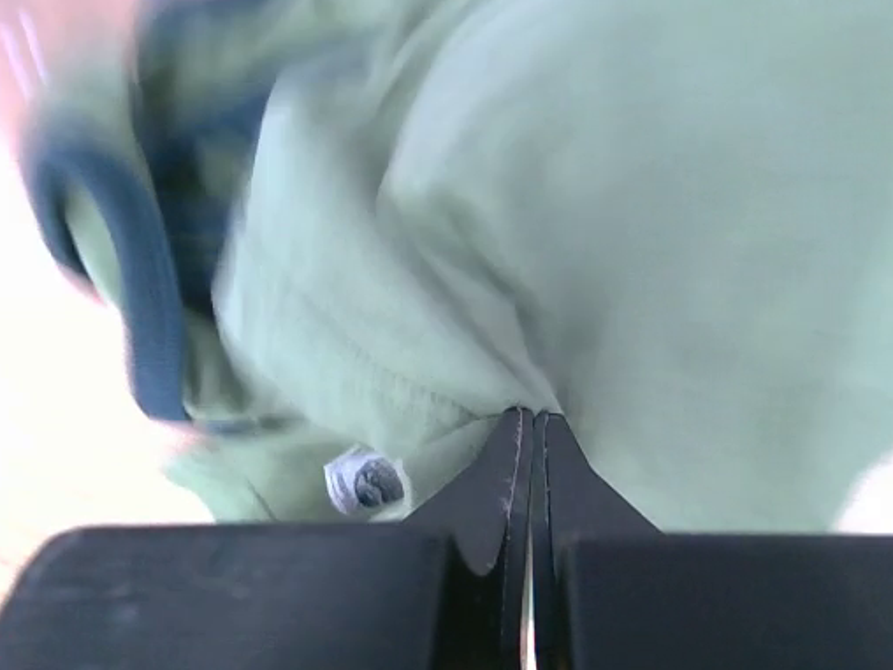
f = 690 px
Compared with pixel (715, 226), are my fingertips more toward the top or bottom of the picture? bottom
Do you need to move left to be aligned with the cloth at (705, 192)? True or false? false
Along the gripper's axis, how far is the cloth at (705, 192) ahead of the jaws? approximately 99 mm
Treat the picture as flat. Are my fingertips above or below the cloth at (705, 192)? below
